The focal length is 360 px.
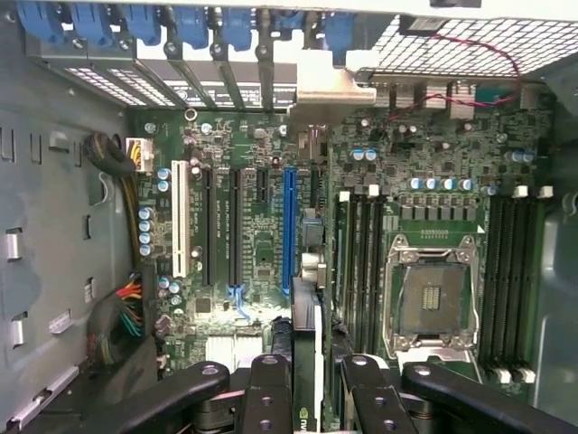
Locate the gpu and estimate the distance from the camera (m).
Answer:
(306, 356), 0.128 m

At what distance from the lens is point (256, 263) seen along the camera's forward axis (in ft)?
0.911

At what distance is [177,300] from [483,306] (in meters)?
0.245

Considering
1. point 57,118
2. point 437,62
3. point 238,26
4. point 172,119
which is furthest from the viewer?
point 172,119

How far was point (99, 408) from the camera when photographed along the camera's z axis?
0.584 ft

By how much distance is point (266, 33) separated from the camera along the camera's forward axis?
15.7 centimetres

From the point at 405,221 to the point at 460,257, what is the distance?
5.2cm

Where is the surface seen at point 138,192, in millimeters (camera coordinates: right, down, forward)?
(-113, -22, 269)

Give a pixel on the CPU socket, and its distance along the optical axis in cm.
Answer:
[432,299], 28.6 cm

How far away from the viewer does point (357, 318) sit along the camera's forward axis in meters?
0.284

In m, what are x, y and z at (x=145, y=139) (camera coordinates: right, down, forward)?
(-0.106, -0.061, 0.265)

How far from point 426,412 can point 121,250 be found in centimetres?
22.7

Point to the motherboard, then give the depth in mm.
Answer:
[262, 243], 276 mm

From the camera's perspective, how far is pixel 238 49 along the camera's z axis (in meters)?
0.153

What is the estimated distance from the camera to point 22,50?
15.4 cm

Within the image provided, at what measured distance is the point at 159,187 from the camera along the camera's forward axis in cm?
26.1

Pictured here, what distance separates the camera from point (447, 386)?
0.298ft

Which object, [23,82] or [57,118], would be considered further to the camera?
[57,118]

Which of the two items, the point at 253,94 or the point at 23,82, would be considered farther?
the point at 253,94

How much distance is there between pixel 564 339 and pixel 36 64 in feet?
1.242
